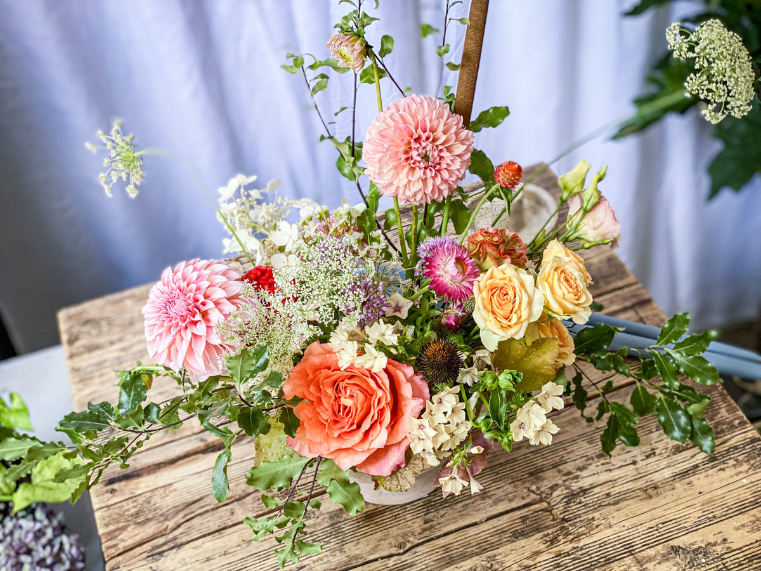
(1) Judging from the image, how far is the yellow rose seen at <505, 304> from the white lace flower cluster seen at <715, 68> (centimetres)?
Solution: Looks like 24.1 cm.
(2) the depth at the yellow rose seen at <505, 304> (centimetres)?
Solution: The depth is 60.2 cm.
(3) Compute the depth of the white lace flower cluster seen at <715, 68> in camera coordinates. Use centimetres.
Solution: Looks like 64.9 cm.
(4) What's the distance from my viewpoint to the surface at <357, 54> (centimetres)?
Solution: Roughly 64.1 cm from the viewpoint.
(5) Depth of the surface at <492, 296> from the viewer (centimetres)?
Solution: 60.7 cm.
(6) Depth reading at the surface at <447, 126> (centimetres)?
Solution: Maybe 63.4 cm.
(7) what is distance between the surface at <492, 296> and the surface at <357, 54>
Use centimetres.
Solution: Somewhere around 20.2 cm.
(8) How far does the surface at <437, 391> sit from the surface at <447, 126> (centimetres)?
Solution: I'd say 19.4 cm.
